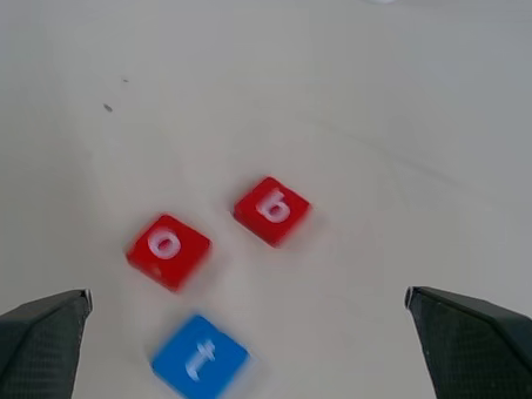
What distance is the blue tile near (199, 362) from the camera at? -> The blue tile near (199, 362) sits about 204 millimetres away.
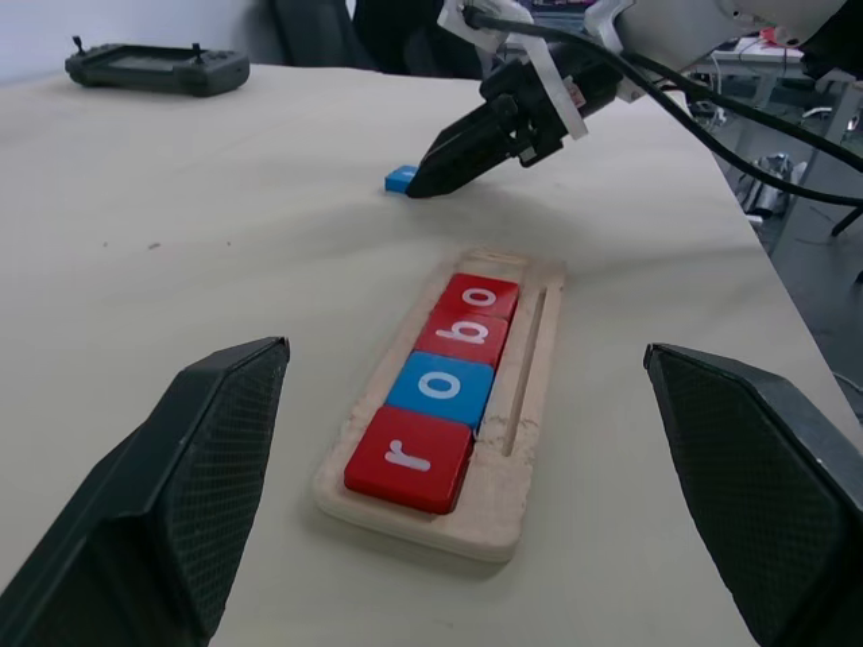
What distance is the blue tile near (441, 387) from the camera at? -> The blue tile near (441, 387) sits about 190 millimetres away.
